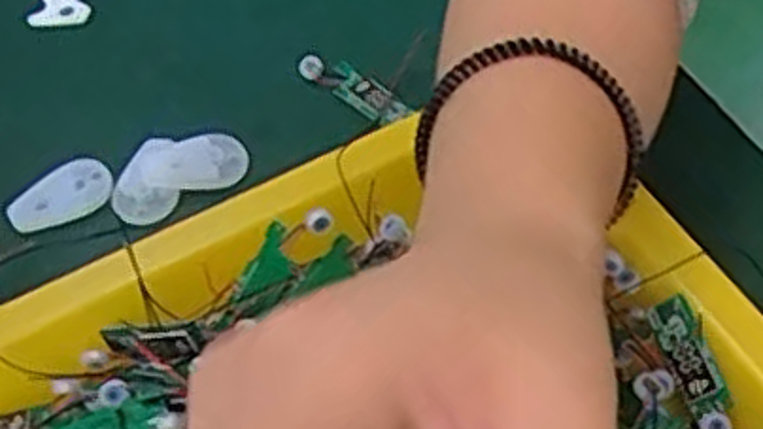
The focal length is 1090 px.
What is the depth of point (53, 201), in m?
0.369
